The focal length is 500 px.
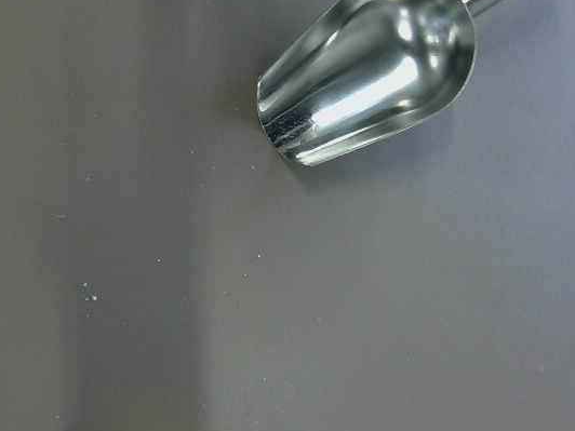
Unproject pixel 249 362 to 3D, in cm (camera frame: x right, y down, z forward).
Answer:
(-2.7, 10.3, 34.9)

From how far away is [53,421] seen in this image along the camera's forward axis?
34.5cm

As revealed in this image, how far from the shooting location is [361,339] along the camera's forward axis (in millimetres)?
352

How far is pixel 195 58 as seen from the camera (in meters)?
0.349

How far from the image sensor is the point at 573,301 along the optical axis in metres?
0.358

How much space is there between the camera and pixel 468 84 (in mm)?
355

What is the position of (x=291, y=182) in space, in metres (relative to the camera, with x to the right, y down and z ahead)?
(0.003, -0.024, 0.351)

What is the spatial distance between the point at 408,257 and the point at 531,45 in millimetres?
176

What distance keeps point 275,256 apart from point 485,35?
0.714 feet

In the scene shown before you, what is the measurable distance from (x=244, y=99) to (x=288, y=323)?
160mm

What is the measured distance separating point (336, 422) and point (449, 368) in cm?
8.8

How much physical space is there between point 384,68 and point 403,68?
0.013 m

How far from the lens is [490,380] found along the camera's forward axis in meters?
0.355

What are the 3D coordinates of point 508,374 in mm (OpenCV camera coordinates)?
(157, 113, 356)

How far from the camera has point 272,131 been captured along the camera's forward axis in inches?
13.43

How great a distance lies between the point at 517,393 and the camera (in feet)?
1.168

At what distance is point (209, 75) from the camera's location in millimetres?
349

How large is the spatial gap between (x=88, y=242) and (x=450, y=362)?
26.7cm
